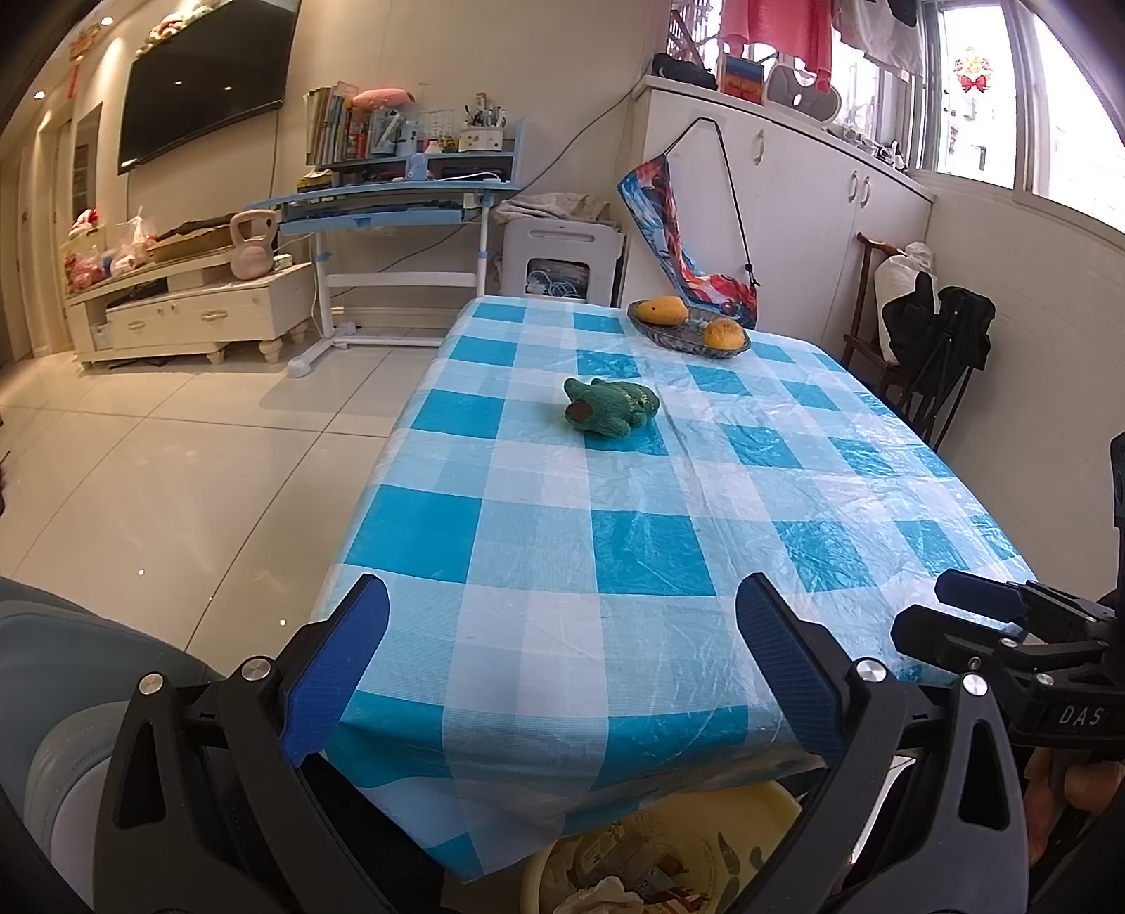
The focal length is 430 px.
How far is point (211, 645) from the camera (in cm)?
50.4
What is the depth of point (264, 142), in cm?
110.3
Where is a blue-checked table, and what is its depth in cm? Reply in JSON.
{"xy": [633, 535], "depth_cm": 21.4}
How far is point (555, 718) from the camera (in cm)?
13.0
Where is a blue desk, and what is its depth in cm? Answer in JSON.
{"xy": [394, 204], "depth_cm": 101.4}
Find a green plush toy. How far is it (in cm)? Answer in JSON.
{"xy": [610, 407], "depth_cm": 27.7}
